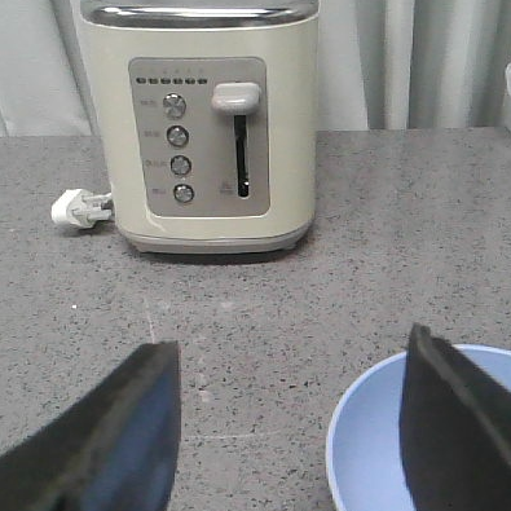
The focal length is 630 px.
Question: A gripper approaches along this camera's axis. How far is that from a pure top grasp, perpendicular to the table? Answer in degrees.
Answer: 56 degrees

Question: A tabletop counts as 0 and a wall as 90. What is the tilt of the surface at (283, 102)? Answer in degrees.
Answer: 90 degrees

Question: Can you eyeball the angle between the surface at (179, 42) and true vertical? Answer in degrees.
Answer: 3 degrees

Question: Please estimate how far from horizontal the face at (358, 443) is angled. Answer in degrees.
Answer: 68 degrees

